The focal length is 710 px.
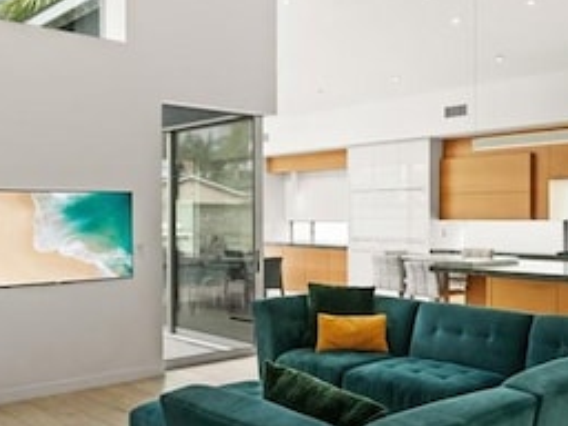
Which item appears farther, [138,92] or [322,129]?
[322,129]

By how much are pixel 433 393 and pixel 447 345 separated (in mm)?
661

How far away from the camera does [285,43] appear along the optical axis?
8415 mm

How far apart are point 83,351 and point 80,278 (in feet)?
1.86

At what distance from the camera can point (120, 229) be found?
5.76 m

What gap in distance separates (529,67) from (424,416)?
6546mm

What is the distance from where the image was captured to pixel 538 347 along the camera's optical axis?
3946mm

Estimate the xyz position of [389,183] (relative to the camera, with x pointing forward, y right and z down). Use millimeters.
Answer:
(9849, 1477, -419)

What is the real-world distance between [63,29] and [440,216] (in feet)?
18.0

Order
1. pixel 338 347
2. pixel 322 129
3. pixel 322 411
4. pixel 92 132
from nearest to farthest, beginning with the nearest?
pixel 322 411 < pixel 338 347 < pixel 92 132 < pixel 322 129

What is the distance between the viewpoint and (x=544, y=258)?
331 inches

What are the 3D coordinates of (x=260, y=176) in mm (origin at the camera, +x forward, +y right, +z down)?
(6695, -211, -345)

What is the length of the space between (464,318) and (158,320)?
2729 mm

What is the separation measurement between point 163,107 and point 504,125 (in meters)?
4.24

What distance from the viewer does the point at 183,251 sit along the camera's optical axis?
738cm

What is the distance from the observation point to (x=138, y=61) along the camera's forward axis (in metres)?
5.84

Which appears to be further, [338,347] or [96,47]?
[96,47]

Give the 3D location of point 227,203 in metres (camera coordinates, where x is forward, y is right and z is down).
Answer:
(6.93, -0.54, -0.10)

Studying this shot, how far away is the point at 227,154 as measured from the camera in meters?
6.85

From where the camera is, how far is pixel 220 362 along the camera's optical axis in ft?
21.6

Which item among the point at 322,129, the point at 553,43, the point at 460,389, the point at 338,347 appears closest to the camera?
the point at 460,389

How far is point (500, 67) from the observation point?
7.94 metres
